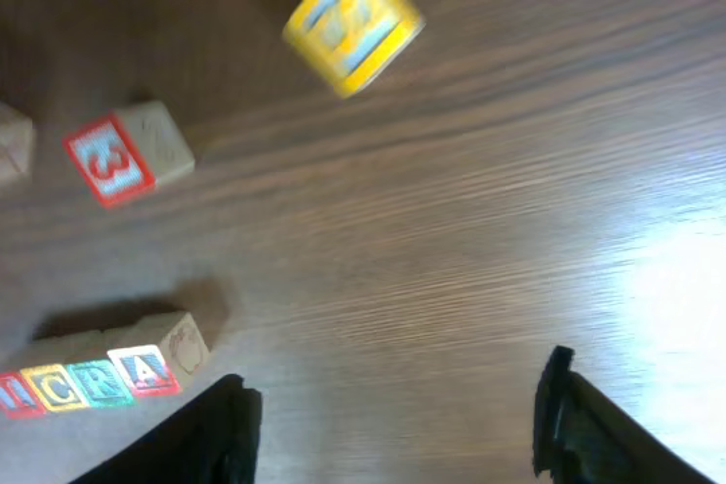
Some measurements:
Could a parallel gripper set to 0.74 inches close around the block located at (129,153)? No.
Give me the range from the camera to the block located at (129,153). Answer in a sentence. Seen from the camera, the block located at (129,153) lies at a depth of 6.5 inches.
